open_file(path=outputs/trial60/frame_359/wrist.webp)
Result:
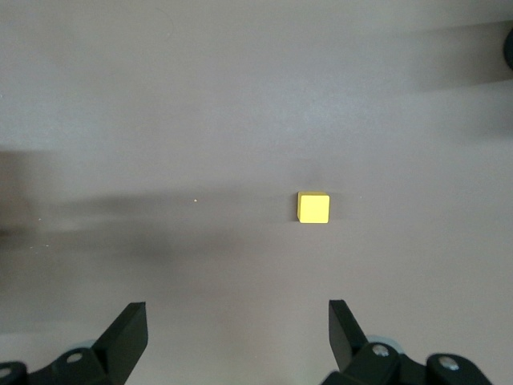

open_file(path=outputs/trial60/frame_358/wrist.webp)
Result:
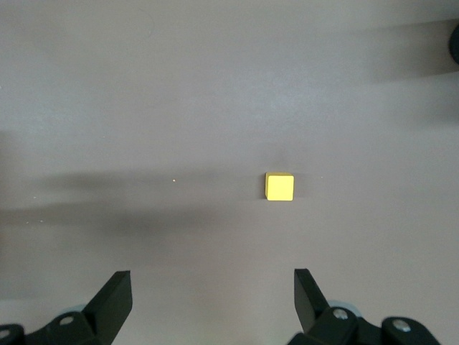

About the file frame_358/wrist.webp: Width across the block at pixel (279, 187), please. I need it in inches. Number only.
2.2

